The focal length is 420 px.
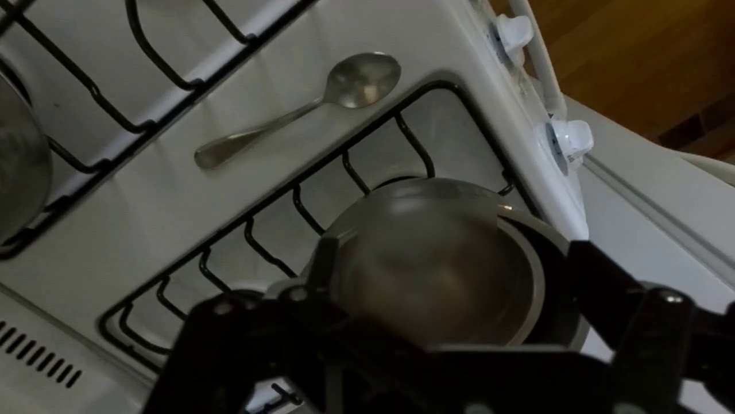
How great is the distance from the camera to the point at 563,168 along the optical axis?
0.438 meters

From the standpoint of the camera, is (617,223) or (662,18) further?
(662,18)

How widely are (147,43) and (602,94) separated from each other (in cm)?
137.1

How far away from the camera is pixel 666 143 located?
4.667 ft

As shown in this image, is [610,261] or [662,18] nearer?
[610,261]

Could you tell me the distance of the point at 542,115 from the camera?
1.484ft

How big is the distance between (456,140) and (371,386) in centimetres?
32.4

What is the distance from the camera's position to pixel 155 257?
420mm

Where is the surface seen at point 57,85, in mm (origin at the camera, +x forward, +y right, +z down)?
(339, -252, -99)

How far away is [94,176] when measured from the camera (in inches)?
14.77

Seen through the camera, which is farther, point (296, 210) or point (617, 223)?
point (617, 223)

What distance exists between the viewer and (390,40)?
0.337m

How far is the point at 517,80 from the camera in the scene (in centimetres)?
41.1

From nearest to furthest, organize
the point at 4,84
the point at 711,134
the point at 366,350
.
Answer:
the point at 366,350 → the point at 4,84 → the point at 711,134

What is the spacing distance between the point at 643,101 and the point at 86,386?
1.575m

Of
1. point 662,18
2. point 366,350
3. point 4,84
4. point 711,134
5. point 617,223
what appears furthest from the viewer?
point 711,134

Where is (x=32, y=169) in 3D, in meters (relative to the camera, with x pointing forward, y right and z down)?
(0.325, -0.261, -0.030)

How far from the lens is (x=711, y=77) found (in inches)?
52.22

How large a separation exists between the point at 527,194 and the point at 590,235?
8.83 inches

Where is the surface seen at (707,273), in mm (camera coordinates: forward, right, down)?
(443, 352, 68)

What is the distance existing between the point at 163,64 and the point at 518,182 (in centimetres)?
32.5

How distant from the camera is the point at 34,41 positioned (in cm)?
32.3

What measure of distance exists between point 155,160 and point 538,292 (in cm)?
33.7
